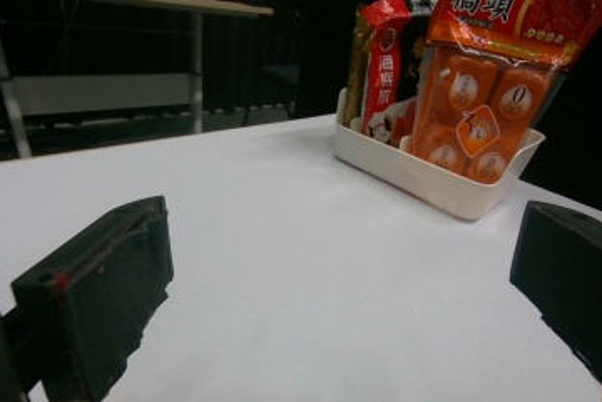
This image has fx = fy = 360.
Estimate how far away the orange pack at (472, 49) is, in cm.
35.5
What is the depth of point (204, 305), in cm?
25.2
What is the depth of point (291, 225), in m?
0.35
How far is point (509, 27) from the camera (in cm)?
34.7
